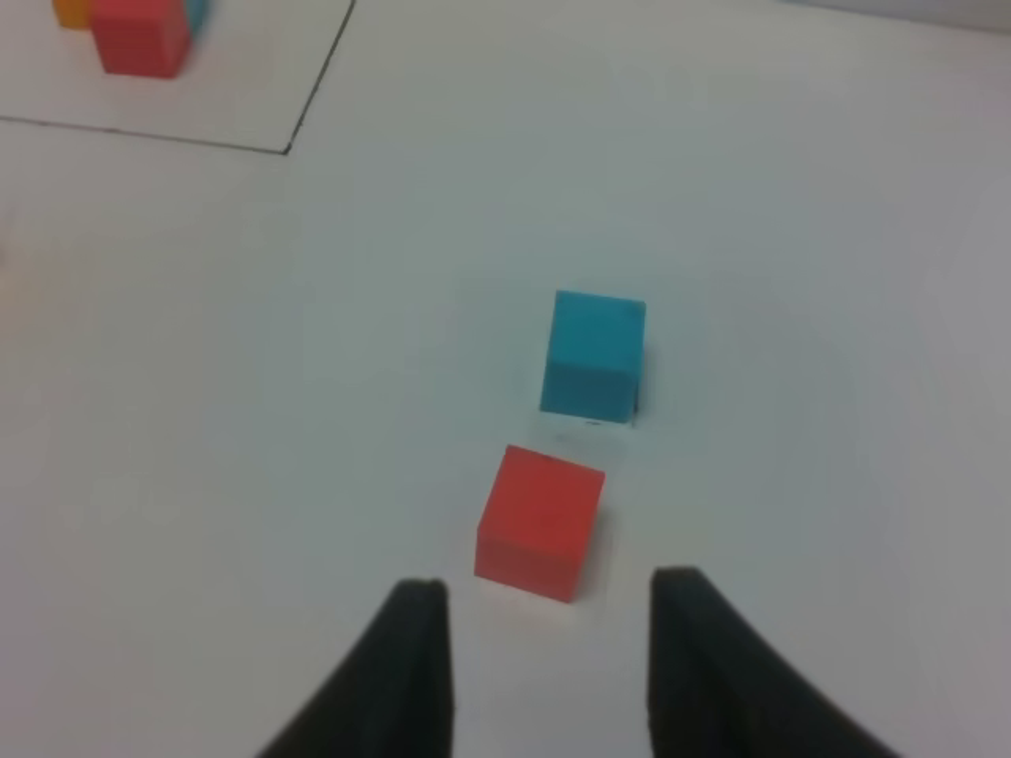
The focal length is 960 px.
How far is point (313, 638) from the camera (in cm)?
36.5
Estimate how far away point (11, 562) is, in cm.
37.3
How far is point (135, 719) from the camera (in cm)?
34.2
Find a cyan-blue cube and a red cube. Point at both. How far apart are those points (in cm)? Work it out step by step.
Cyan-blue cube: pixel (594, 354), depth ≈ 41.1 cm
Red cube: pixel (541, 521), depth ≈ 36.4 cm
Offset in the image plane ≈ 6.9 cm
Depth offset = 41.1 − 36.4 = 4.7 cm
Straight-line distance = √(offset in the image plane² + depth offset²) = √(6.9² + 4.7²) = 8.3 cm
